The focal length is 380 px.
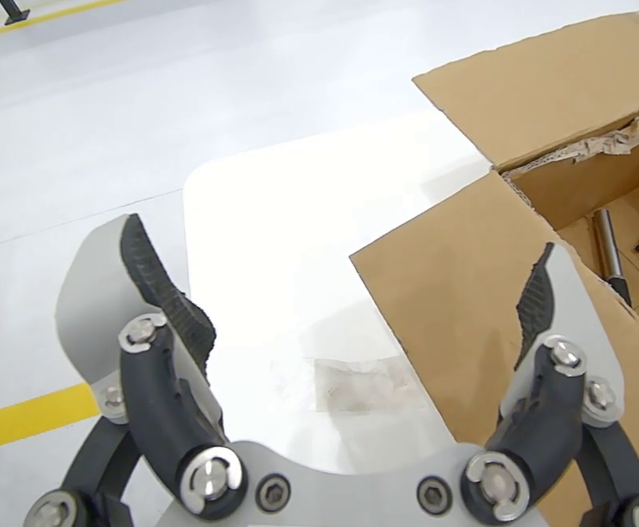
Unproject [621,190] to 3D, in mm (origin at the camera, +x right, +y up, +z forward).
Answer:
(350, 82, 405)

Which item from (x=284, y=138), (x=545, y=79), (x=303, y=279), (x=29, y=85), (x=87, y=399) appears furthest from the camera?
(x=29, y=85)

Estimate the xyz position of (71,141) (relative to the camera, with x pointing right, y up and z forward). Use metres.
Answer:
(-1.024, 0.501, 1.576)

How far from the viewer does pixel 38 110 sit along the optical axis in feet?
5.60

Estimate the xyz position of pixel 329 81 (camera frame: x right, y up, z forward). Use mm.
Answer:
(43, 790, 1601)

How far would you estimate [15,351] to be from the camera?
1.14 metres

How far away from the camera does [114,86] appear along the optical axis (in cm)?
173.9

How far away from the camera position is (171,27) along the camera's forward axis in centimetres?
196.4

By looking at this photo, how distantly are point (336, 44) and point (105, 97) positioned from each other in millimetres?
1089

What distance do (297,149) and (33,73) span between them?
211.7 cm

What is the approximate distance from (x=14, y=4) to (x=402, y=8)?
228.6 centimetres

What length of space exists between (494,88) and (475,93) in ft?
0.06

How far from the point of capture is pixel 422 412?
334 mm

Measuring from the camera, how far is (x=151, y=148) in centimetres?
149.8

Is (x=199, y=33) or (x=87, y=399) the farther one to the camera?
(x=199, y=33)

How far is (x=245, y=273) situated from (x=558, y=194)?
0.32 metres

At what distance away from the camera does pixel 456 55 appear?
5.329 feet

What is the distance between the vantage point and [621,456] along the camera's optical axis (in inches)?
3.03

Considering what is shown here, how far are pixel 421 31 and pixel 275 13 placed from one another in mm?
788

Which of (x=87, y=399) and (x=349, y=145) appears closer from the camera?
(x=349, y=145)

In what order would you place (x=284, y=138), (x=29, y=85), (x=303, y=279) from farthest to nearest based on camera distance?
(x=29, y=85), (x=284, y=138), (x=303, y=279)

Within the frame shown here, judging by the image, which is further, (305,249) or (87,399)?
(87,399)

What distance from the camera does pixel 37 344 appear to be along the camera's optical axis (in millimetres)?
1145
